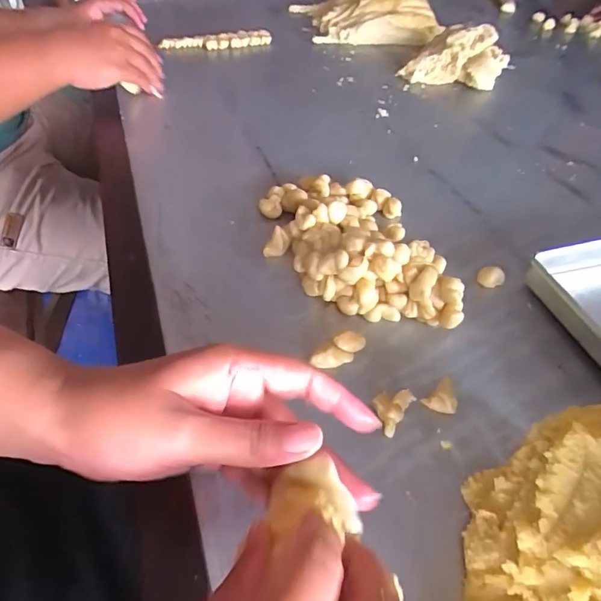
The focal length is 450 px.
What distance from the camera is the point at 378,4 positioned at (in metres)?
0.84

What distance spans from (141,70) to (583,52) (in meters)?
0.74

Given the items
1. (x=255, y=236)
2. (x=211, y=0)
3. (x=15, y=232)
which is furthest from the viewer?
(x=211, y=0)

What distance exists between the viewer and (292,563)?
0.15 m

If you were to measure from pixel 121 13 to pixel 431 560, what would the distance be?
2.975 ft

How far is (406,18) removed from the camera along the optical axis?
0.80 metres

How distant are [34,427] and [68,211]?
0.54 m

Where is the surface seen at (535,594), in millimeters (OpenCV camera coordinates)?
(114, 142, 216)

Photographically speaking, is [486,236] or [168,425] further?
[486,236]

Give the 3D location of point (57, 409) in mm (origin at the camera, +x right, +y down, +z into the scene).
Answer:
(-116, 52, 212)

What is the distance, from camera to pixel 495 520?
0.25 meters

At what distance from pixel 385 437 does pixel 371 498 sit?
0.07 m

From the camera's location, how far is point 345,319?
37.2cm

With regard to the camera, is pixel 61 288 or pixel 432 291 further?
pixel 61 288

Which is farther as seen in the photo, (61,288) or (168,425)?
(61,288)

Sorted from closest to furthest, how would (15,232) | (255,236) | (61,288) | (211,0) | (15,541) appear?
(15,541)
(255,236)
(15,232)
(61,288)
(211,0)

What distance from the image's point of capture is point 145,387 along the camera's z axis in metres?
0.20

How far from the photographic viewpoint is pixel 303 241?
402mm

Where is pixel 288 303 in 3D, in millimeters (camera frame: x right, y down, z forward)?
(-10, 2, 380)

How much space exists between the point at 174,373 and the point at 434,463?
0.18 meters

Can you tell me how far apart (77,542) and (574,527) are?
0.33 meters

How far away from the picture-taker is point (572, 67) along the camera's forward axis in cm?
75.3

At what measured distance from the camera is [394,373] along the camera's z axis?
34.0 cm
